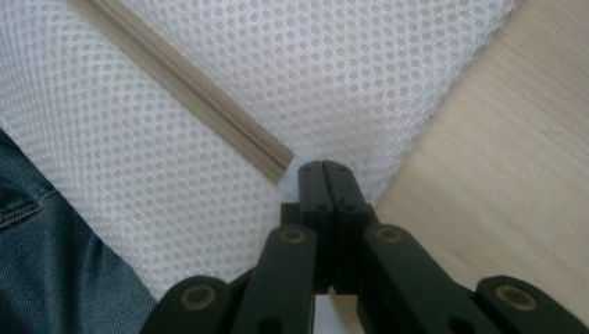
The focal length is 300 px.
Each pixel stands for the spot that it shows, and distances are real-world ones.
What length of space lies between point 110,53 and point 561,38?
15.2 centimetres

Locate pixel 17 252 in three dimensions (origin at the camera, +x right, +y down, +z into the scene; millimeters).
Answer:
(-178, 55, 193)

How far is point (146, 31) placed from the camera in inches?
4.10

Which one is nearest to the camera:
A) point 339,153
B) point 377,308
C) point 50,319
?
point 377,308

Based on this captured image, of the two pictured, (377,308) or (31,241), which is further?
(31,241)

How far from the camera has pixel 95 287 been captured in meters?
0.184

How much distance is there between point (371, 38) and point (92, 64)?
0.096 metres

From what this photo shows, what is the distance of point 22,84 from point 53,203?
0.125 meters

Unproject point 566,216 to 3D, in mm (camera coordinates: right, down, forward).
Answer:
(90, 16, 99)

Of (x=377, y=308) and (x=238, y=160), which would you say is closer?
(x=377, y=308)

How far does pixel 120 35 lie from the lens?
0.347 feet

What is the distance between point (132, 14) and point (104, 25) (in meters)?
0.012

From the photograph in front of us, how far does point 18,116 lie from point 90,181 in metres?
0.046

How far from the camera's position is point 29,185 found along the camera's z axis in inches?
8.15

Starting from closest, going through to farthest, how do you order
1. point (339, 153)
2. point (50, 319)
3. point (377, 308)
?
point (377, 308) → point (339, 153) → point (50, 319)

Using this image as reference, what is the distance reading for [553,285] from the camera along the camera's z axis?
10.0 cm

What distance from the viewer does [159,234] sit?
0.102 metres

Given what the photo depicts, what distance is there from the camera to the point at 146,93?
0.102 m

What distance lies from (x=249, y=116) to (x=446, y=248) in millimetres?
83

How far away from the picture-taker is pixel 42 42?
0.108 m

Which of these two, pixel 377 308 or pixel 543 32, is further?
pixel 543 32

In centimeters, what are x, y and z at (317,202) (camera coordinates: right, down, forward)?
(0.6, 0.9, 7.2)

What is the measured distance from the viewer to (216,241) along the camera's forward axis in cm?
9.9
